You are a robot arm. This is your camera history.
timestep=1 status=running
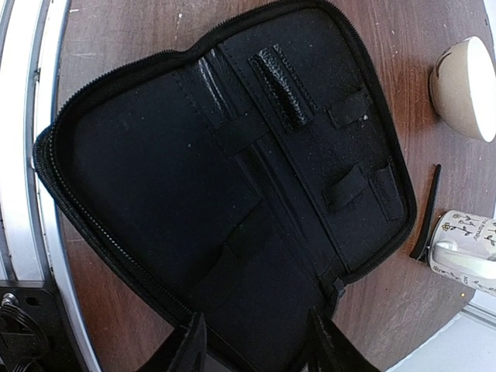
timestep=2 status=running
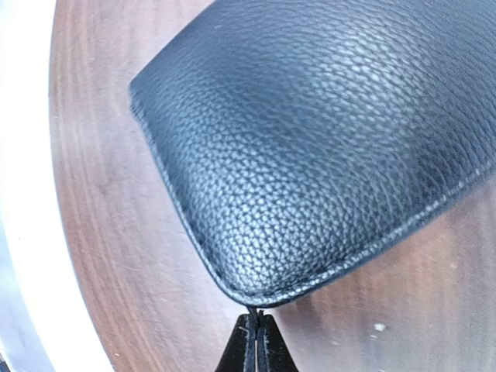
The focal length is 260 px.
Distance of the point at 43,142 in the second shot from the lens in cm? 15.6
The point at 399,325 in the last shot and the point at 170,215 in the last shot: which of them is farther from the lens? point at 170,215 in the last shot
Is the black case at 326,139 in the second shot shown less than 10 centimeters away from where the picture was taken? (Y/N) Y
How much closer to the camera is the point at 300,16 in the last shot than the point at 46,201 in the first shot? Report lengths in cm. 3.7
